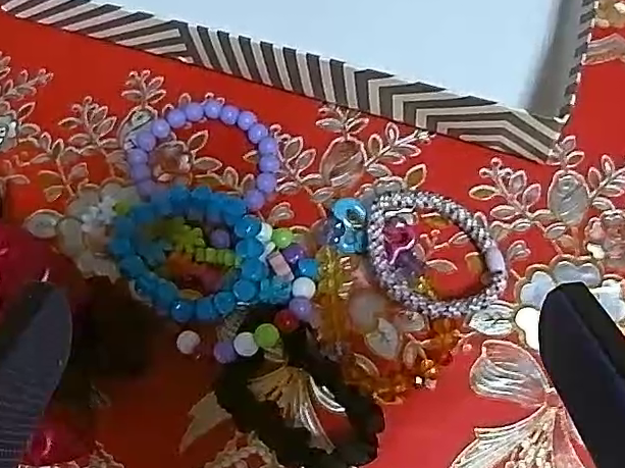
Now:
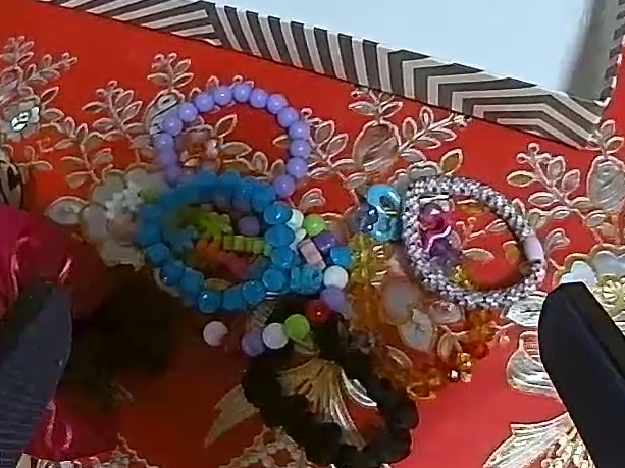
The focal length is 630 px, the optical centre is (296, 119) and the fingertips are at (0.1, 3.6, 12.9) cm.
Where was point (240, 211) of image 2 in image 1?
[212, 224]
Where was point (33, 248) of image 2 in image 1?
[12, 260]
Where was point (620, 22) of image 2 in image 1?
[581, 41]
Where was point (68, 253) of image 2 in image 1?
[46, 265]
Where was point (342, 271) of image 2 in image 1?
[309, 282]
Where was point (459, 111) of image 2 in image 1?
[423, 128]
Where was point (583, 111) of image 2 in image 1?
[543, 128]
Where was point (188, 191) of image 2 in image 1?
[161, 204]
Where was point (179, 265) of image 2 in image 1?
[153, 277]
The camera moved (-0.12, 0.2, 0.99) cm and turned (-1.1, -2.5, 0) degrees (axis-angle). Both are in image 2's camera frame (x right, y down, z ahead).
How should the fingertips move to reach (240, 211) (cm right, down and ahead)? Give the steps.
Same point in image 1: (212, 224)
Lens distortion: small
Without the rotation = (212, 224) rotated by (1.1, 2.5, 0) degrees = (240, 211)
Disparity in x = 240 − 240 = 0 px, too small to triangulate
Depth by eye ≈ 25.7 cm
Right of the camera = (x − centre x) × depth ÷ focal length = (240 − 296) × 25.7 ÷ 630 = -2.3 cm
Down from the camera = (y − centre y) × depth ÷ focal length = (211 − 119) × 25.7 ÷ 630 = 3.8 cm
Offset = (right, down, depth) − fingertips = (-2.3, 3.8, 25.7) − (0.1, 3.6, 12.9) = (-2.4, 0.2, 12.8) cm
Is that point where the fingertips would close? no
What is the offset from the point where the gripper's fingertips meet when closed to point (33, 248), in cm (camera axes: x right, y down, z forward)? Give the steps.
Same point in image 1: (12, 260)
Lens distortion: too large to triangulate
Depth by eye ≈ 22.0 cm
Right of the camera ≈ -10.0 cm
Down from the camera ≈ 4.9 cm
Offset = (right, down, depth) − fingertips = (-10.0, 4.9, 22.0) − (0.1, 3.6, 12.9) = (-10.1, 1.3, 9.1) cm
Is that point where the fingertips would close? no
